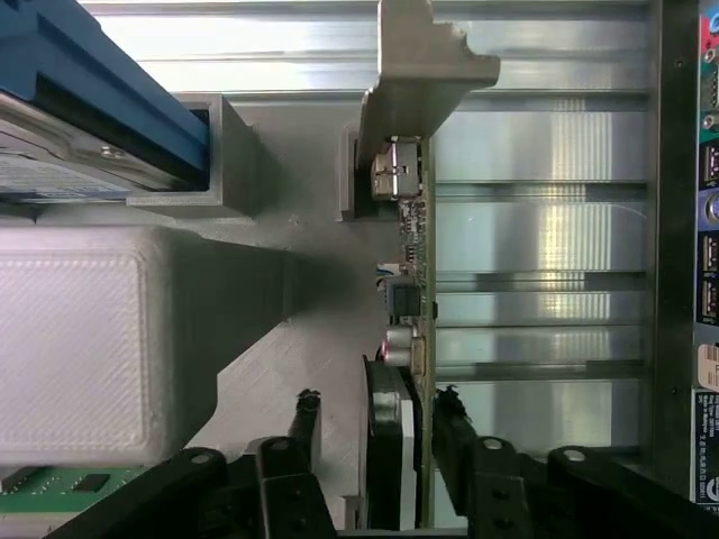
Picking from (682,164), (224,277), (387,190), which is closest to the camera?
(224,277)

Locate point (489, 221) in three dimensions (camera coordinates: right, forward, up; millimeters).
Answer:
(58, 195, 23)

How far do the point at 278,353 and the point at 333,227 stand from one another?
5.9cm

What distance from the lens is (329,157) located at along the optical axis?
190 millimetres

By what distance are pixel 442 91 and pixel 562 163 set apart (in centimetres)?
14.2

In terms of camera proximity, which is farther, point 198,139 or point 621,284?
point 621,284

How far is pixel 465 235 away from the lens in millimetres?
195

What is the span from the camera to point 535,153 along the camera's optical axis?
0.19 meters

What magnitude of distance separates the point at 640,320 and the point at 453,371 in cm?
8.6

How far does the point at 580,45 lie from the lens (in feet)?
0.63

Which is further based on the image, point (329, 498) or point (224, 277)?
point (329, 498)

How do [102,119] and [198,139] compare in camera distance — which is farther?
[198,139]

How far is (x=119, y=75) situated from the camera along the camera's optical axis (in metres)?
0.10

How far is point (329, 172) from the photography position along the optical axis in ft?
0.62

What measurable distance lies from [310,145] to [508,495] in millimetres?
153

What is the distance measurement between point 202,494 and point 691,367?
0.19 meters

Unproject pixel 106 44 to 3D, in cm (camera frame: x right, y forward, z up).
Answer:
(-5.2, 9.1, 4.8)

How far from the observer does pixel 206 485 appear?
9.2 cm

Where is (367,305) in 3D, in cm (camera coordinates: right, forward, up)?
(0.4, 19.2, -1.4)

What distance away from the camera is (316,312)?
191 millimetres

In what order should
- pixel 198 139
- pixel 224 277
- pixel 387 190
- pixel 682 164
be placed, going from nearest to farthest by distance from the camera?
pixel 224 277, pixel 387 190, pixel 198 139, pixel 682 164

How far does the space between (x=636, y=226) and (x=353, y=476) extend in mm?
167

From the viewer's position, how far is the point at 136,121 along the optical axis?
0.10 m
